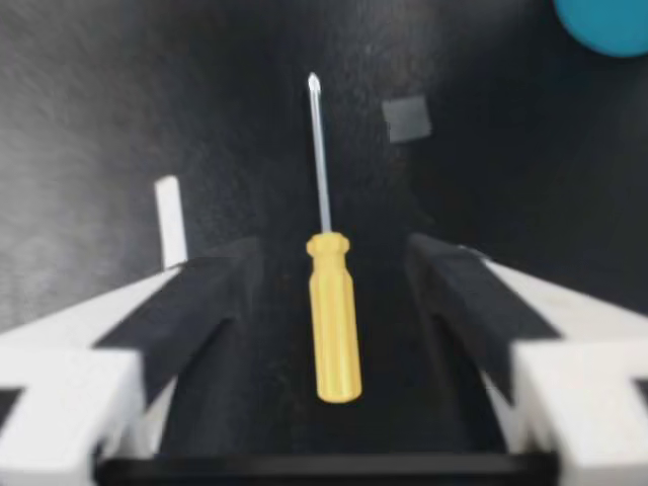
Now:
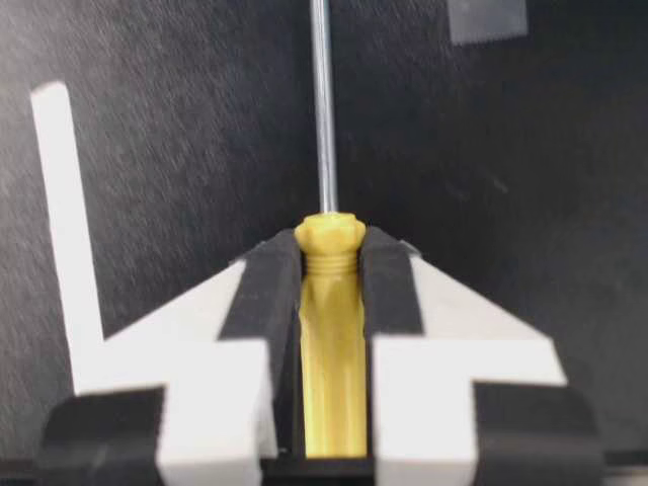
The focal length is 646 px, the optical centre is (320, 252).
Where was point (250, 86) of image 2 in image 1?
[279, 171]
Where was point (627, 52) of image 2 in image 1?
[491, 140]
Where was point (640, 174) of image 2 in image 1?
[510, 207]
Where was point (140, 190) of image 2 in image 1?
[216, 233]
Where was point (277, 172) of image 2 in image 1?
[296, 218]
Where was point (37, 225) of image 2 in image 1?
[156, 256]
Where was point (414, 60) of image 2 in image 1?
[371, 152]
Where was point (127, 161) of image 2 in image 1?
[209, 217]
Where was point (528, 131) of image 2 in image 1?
[440, 186]
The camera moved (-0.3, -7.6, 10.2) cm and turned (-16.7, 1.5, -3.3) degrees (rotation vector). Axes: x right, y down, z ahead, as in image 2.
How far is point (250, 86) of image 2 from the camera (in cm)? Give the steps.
In image 1: (279, 171)
Lens distortion: small
With the camera's turn undone = (279, 171) rotated by (16.7, -1.5, 3.3) degrees = (269, -37)
Parallax in y = -37 - 86 = -123 px
Pixels from centre = -37 - 252 = -289 px
Depth = (focal length * move down - pixels from centre * move ahead) / parallax = (646 * (-7.6) - (-289) * 10.2) / (-123) = (-4909.6 - (-2947.8)) / (-123) = -1961.8 / (-123) = 15.9 cm
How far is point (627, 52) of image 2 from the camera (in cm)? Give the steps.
In image 1: (491, 140)
Lens distortion: small
With the camera's turn undone = (491, 140) rotated by (16.7, -1.5, 3.3) degrees = (501, -58)
Parallax in x = 501 - 627 = -126 px
Pixels from centre = 501 - 320 = 181 px
Depth = (focal length * move right - pixels from centre * move ahead) / parallax = (646 * (-0.3) - 181 * 10.2) / (-126) = (-193.8 - 1846.2) / (-126) = -2040 / (-126) = 16.2 cm
